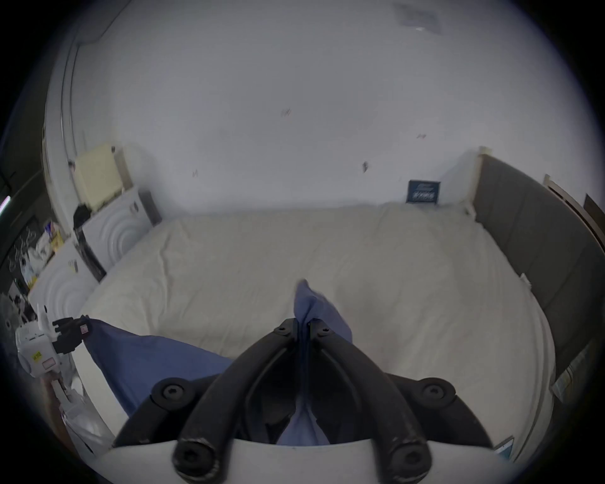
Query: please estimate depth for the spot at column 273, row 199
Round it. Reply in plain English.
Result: It's roughly 94 centimeters from the lens.
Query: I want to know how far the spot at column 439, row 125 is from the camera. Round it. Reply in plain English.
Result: Estimated at 53 centimeters.
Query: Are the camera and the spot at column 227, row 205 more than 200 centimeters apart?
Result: no
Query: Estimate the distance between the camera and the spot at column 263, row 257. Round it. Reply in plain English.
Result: Around 59 centimeters.
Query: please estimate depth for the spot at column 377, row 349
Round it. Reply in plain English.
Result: Looks like 30 centimeters.
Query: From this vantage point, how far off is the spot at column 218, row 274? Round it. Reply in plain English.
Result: 54 centimeters.
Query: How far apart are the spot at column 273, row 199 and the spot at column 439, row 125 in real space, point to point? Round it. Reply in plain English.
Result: My estimate is 92 centimeters.
